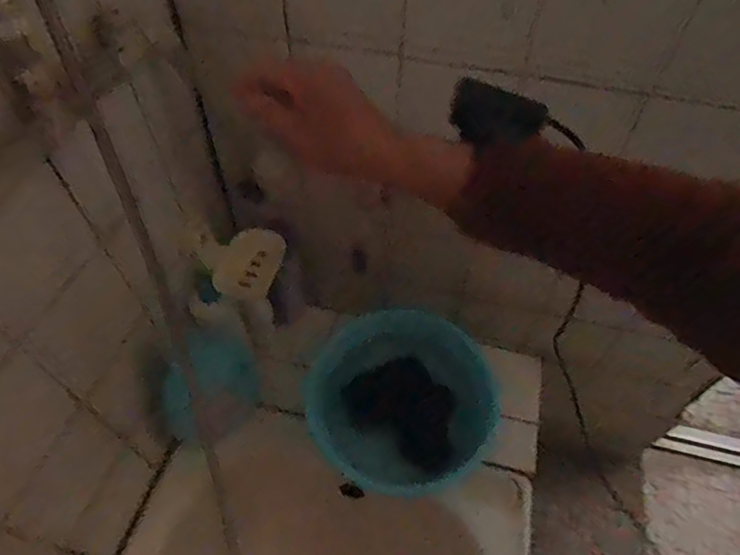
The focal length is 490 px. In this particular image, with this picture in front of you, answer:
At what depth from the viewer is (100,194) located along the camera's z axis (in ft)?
1.874

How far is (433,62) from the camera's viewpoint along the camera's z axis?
1.904 ft

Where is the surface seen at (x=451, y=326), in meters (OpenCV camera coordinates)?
(0.151, 0.092, 0.910)

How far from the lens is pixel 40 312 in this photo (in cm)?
56.5

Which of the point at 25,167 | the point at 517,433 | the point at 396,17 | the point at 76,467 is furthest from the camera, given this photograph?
the point at 517,433

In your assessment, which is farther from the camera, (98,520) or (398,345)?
(398,345)

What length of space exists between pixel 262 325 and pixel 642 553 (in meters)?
1.059

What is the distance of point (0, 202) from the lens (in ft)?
1.557

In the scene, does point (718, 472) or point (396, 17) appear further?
point (718, 472)

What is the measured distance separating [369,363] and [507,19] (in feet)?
2.031

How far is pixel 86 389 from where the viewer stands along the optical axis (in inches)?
26.30

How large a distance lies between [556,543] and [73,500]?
1013mm

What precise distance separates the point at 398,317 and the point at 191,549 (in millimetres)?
529

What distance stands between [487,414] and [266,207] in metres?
0.548

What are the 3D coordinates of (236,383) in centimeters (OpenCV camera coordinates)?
(-23.2, 18.5, 85.6)

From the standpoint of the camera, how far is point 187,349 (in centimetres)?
80.6

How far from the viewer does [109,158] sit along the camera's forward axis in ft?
1.617

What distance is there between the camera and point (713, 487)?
1229 mm

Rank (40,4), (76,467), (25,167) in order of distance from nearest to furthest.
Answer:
(40,4) → (25,167) → (76,467)

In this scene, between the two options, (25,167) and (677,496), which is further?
(677,496)

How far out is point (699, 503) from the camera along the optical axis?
48.01 inches

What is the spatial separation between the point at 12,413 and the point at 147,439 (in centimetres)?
23.9

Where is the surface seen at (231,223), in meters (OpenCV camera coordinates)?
(-0.245, -0.095, 0.868)
